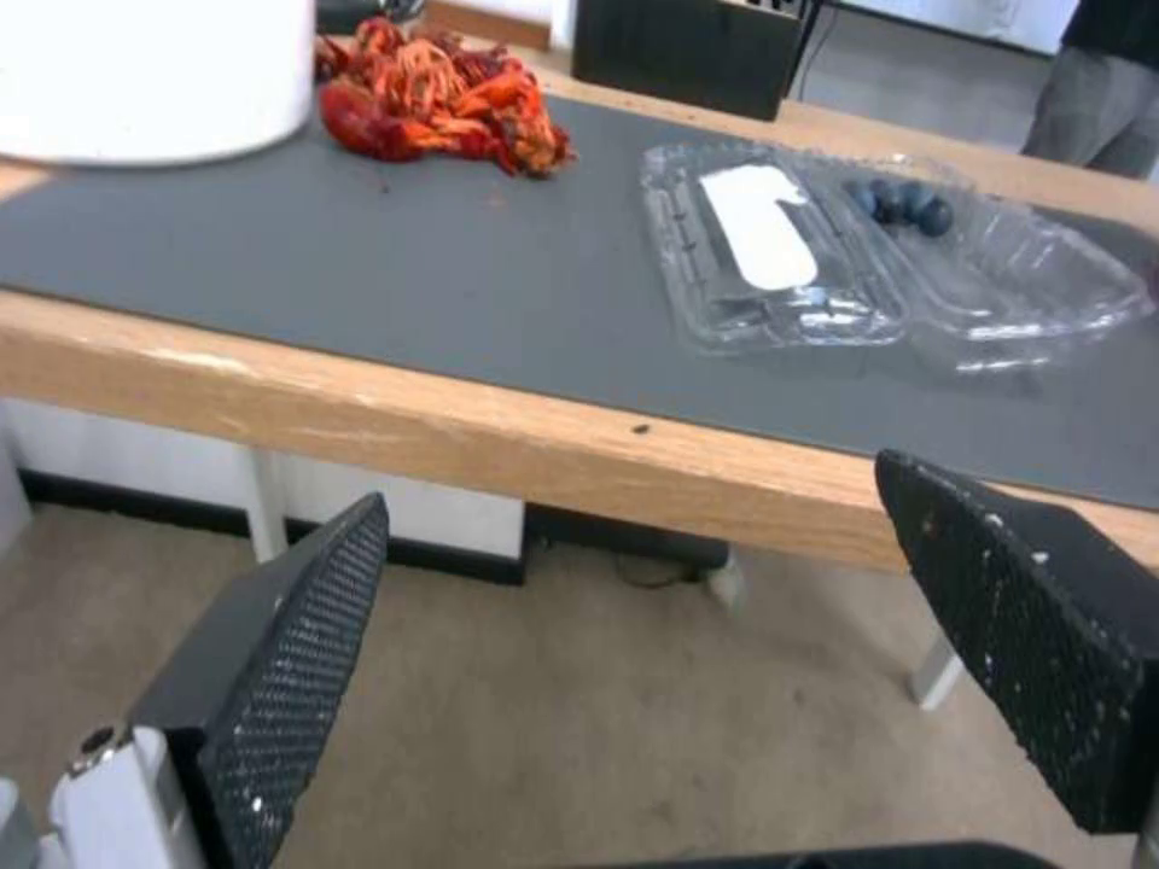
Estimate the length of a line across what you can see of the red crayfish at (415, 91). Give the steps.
Real size ≈ 12.9 cm
Edge pixels: (326, 82), (545, 106)
Size in the image = √((545 - 326)² + (106 - 82)²) = 220 px
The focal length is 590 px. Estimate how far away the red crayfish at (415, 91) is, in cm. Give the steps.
Distance from the camera = focal length · real size / size in the image = 590 · 12.9 / 220 = 34.6 cm
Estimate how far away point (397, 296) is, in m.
0.24
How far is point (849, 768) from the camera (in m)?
1.02
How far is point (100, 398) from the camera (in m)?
0.20
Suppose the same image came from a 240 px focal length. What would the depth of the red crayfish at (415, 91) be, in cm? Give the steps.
Distance from the camera = focal length · real size / size in the image = 240 · 12.9 / 220 = 14.1 cm
